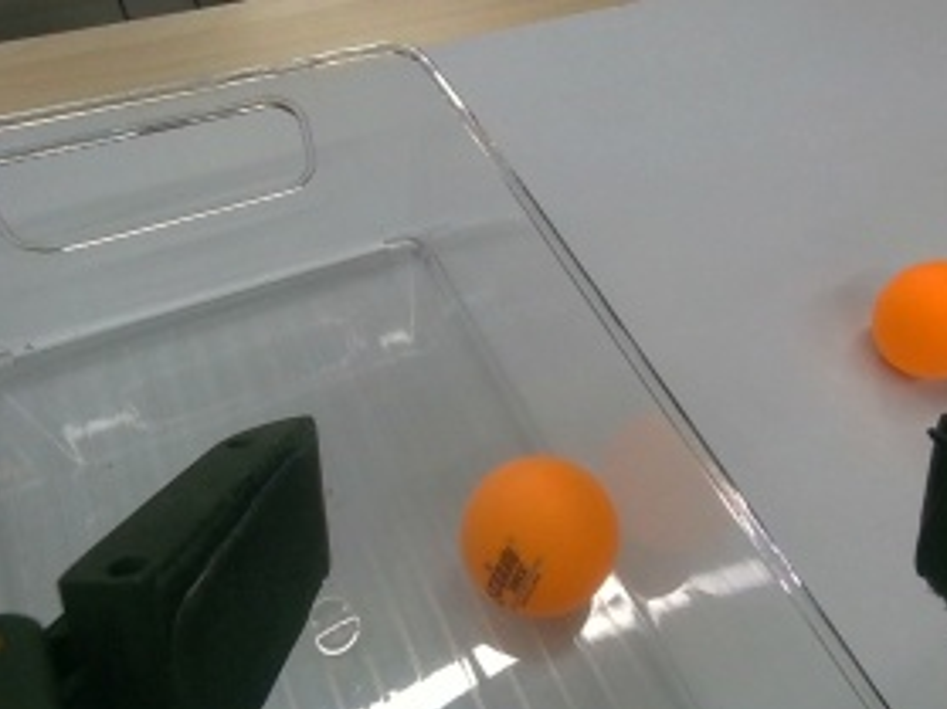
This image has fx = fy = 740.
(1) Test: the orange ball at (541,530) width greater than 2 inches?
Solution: No
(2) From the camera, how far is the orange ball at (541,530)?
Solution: About 7 inches
